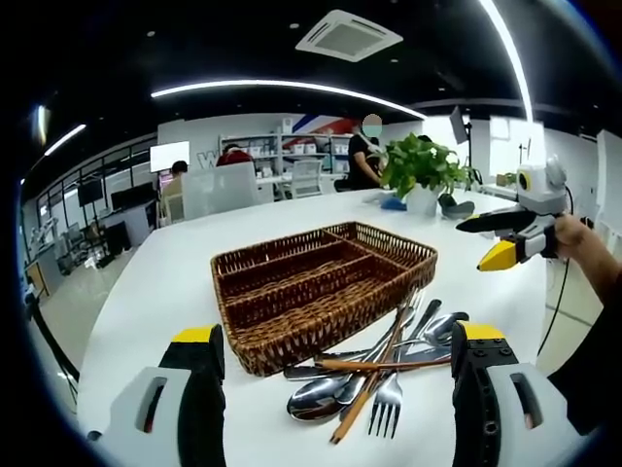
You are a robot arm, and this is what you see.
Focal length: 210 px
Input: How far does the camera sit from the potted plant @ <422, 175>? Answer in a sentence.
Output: The estimated depth of the potted plant @ <422, 175> from the camera is 66.1 centimetres.
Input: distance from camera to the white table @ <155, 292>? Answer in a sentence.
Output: Relative to the camera, the white table @ <155, 292> sits at a depth of 30.3 centimetres.
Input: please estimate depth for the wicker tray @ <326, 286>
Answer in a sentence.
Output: The depth of the wicker tray @ <326, 286> is 30.7 centimetres.
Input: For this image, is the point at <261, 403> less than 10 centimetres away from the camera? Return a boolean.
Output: false
